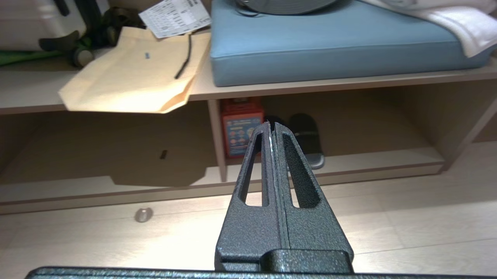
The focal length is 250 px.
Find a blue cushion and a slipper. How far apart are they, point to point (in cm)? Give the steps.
Blue cushion: pixel (354, 40), depth ≈ 60.0 cm
Slipper: pixel (303, 127), depth ≈ 98.8 cm
Offset across the image ≈ 19.2 cm
Depth offset = 98.8 - 60.0 = 38.8 cm
Straight-line distance = √(offset across the image² + depth offset²) = √(19.2² + 38.8²) = 43.3 cm
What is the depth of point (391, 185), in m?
0.918
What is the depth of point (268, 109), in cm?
110.8
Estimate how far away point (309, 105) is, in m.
1.134
